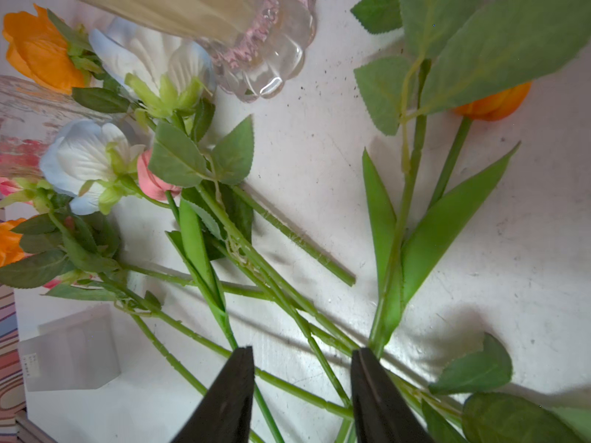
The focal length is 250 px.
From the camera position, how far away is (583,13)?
0.223 ft

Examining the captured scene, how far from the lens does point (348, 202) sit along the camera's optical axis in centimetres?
16.7

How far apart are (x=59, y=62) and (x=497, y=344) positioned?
43.7cm

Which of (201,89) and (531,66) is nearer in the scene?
(531,66)

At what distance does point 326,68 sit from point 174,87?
0.355 ft

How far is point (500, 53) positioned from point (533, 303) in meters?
0.116

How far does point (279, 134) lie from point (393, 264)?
11.9 cm

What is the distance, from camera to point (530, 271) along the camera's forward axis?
124mm

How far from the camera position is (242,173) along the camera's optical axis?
203 millimetres

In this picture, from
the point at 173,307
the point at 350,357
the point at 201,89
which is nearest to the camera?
the point at 350,357

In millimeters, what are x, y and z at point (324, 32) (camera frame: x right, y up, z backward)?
(20, 119, -165)

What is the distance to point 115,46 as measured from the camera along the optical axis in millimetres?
166

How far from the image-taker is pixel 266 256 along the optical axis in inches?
7.94

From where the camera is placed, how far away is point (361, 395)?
0.069 m

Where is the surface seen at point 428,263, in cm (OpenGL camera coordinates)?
(7.6, -2.2, -13.7)

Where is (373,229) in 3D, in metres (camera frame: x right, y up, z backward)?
(0.048, -0.005, -0.150)

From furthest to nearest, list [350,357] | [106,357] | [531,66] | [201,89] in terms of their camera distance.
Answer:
1. [106,357]
2. [201,89]
3. [350,357]
4. [531,66]

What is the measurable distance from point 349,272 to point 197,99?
16.7cm

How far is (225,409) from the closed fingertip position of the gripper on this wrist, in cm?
3.4

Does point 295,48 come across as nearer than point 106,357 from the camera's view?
Yes

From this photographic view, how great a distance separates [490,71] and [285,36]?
0.414ft

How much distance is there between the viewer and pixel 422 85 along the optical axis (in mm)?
114

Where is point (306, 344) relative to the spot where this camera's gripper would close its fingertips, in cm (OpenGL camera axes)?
(0.3, -3.8, -9.5)

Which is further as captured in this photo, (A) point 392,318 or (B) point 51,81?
(B) point 51,81

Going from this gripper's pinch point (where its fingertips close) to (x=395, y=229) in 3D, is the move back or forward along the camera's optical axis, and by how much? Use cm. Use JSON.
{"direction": "forward", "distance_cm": 4.8}

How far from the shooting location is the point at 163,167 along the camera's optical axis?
6.68 inches

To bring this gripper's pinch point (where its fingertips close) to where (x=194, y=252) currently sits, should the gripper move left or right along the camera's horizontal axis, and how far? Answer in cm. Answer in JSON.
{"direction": "left", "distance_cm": 8.7}
